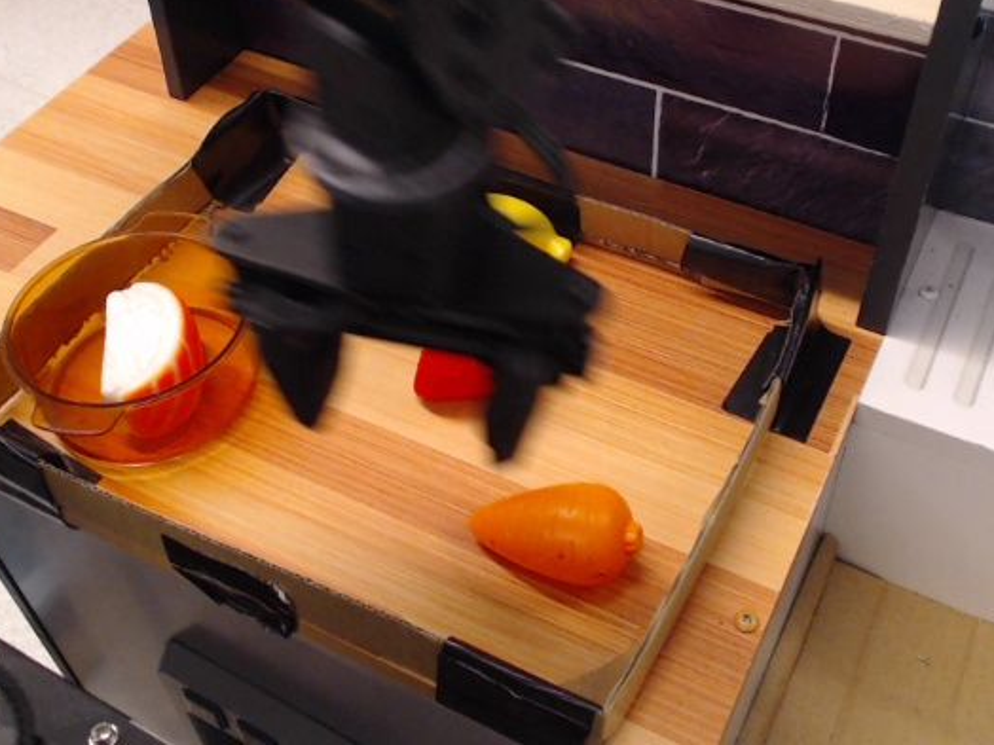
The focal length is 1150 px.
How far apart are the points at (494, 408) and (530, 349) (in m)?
0.024
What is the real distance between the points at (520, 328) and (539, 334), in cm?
0.5
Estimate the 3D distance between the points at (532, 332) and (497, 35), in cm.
8.6
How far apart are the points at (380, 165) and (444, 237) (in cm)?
3.1
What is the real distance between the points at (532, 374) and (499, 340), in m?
0.013
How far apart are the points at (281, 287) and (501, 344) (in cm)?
5.9
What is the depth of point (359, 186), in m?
0.238
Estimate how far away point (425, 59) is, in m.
0.213
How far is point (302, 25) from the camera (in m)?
0.227
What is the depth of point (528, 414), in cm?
30.1
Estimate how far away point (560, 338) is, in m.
0.294
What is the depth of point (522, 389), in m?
0.292
